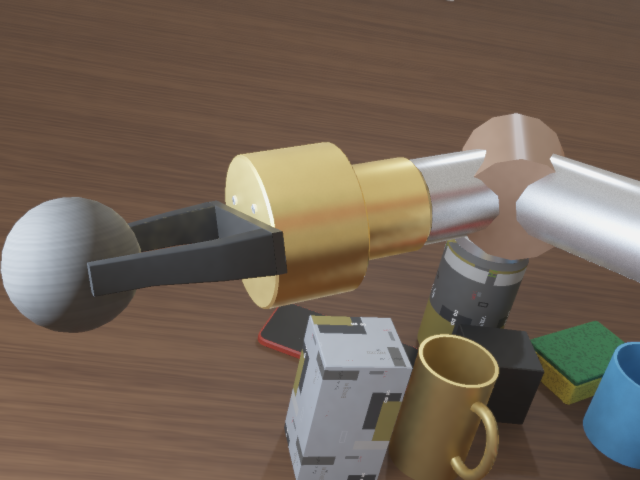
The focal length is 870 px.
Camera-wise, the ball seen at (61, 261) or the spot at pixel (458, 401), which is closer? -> the ball seen at (61, 261)
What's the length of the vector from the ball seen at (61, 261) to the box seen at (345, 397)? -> 33.9cm
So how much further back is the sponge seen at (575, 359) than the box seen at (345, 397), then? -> 21.7cm
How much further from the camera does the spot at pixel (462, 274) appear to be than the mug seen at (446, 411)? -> 13.1cm
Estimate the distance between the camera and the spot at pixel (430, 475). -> 75.0cm
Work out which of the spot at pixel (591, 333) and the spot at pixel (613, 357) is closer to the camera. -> the spot at pixel (613, 357)
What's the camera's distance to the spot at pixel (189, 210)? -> 49.1cm
